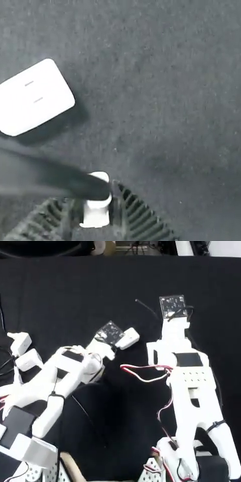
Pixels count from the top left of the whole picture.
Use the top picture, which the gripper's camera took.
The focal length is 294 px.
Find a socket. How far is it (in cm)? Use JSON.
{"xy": [28, 98], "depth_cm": 17.4}
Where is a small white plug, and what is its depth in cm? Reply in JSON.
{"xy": [95, 206], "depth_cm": 12.1}
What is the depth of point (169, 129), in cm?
19.8
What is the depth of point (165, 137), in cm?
19.8
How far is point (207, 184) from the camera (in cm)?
19.5
